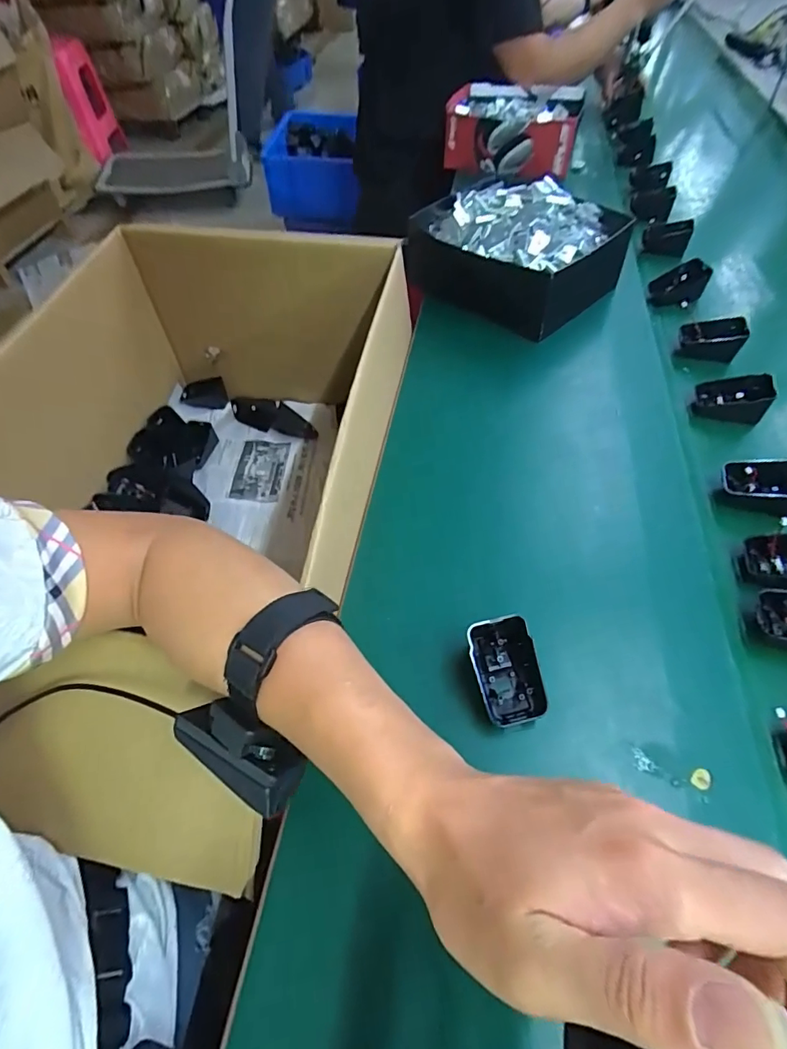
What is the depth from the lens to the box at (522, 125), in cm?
95.4
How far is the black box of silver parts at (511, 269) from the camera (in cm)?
64.6
